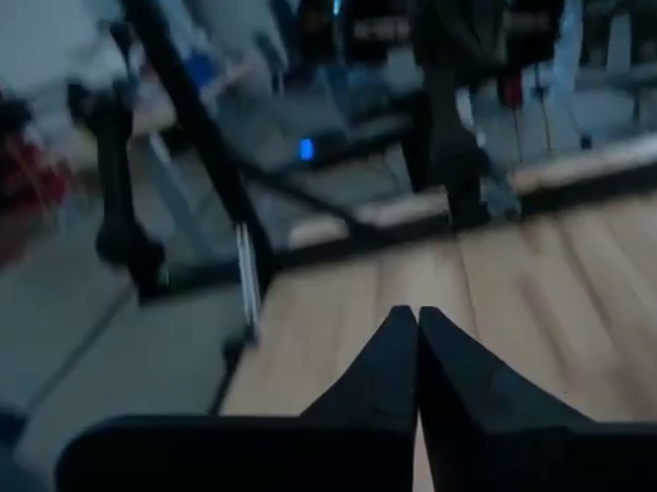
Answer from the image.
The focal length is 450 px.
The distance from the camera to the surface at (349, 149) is 102.9 cm.
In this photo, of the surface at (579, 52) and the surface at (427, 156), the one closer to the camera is the surface at (427, 156).
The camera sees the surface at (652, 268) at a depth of 49.8 cm.
